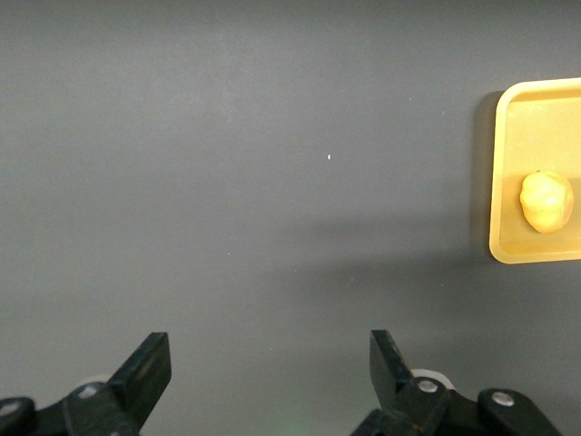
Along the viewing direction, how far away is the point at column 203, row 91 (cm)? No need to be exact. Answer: 51 centimetres
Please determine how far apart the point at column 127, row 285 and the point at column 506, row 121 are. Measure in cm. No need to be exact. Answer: 65 centimetres
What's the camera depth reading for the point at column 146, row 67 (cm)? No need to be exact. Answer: 50 centimetres
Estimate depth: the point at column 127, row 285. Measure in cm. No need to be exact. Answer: 58 centimetres
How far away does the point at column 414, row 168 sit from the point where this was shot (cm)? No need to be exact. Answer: 54 centimetres
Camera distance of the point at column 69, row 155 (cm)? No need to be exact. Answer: 53 centimetres
